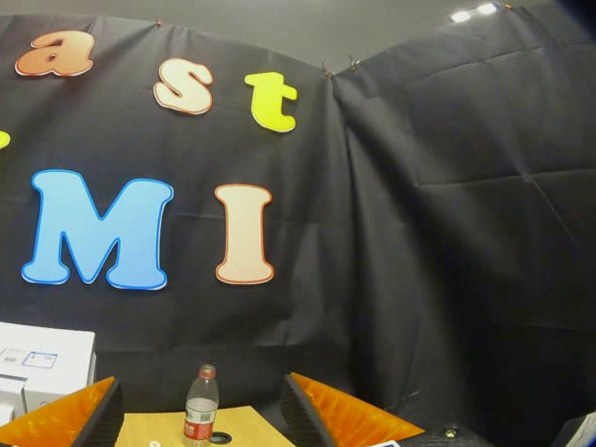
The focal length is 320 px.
In this picture, how far from the camera is the plastic bottle at pixel (201,408)? Answer: 0.457 m
is point (316,117) closer than 1.6 m to the camera Answer: yes
How far back from the lens is point (29,188)? Answer: 0.501 m
How far back from the lens is point (424,59)? Answer: 0.823 m
Find the distance between point (385,307) and the camera. Answer: 0.826 m
how far away is point (240,262) from the camera in this shot Answer: 0.790 m
is the camera less than 1 m away from point (149,107) Answer: yes
